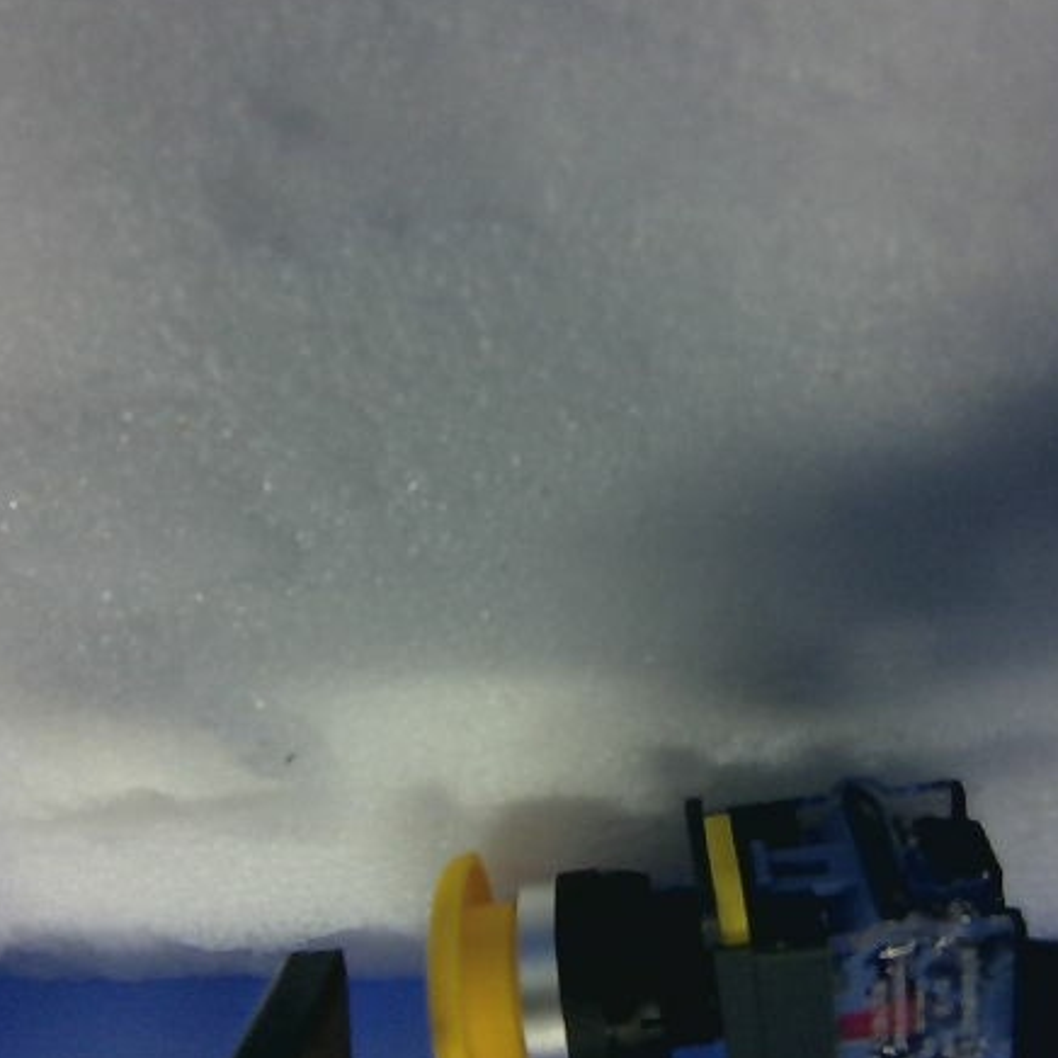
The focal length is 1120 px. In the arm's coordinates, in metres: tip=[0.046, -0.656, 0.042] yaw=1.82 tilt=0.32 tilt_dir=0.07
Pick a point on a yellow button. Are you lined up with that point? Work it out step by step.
Yellow button: pixel (731, 991)
Spot straight below the gripper: (676, 975)
Error right in the picture ≈ 0.007 m
Error up in the picture ≈ 0.007 m
Picture right, in the arm's axes = (cos(yaw), sin(yaw)) = (cos(1.82), sin(1.82)) = (-0.247, 0.969)
Picture up, in the arm's axes = (-sin(yaw), cos(yaw)) = (-0.969, -0.247)
Move = error right × picture right + error up × picture up = 0.007 × (-0.247, 0.969) + 0.007 × (-0.969, -0.247) = (-0.009, 0.005) m
Goal = tip + move = (0.046, -0.656) + (-0.009, 0.005) = (0.037, -0.651) m
Length of the move = √((-0.009)² + 0.005²) = 0.010 m
Lined up (within 0.02 m)? 0.010 < 0.02, so yes
